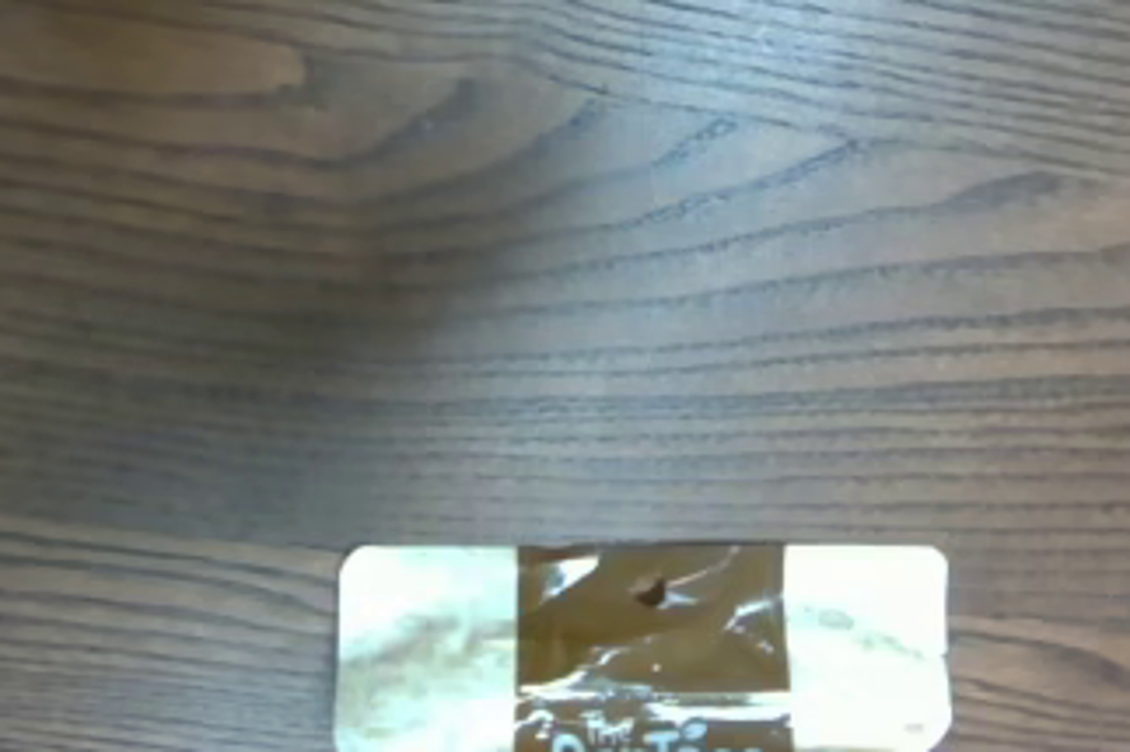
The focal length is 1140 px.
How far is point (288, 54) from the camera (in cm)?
26.2
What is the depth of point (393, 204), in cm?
27.0
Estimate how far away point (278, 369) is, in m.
0.274
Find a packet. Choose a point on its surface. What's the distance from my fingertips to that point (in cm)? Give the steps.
Where the fingertips would meet: at (531, 615), depth ~ 9.5 cm
Packet: at (603, 694), depth ~ 28.0 cm
Ahead = object depth - fingertip depth = 28.0 - 9.5 = 18.5 cm
Right of the fingertips ~ 1.6 cm
Down from the fingertips ~ 8.5 cm
Straight-line distance = sqrt(ahead**2 + right**2 + down**2) = sqrt(18.5**2 + 1.6**2 + 8.5**2) = 20.4 cm
